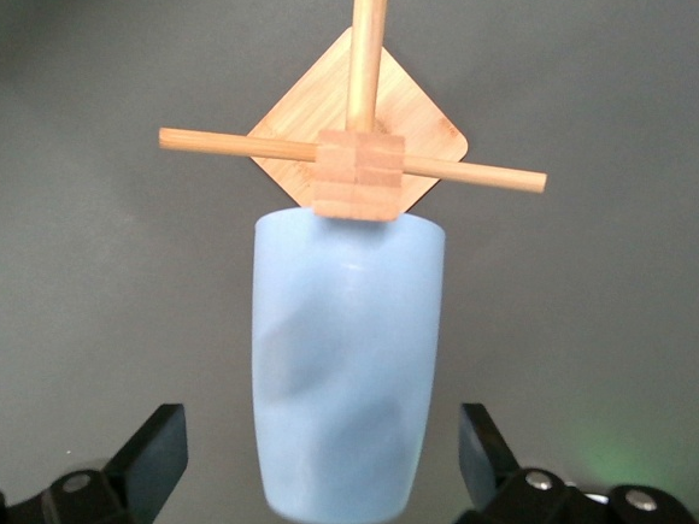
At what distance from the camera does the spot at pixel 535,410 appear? 53.9 centimetres.
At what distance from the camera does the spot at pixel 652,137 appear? 46.5 centimetres.
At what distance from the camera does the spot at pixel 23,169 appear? 46.9 centimetres.
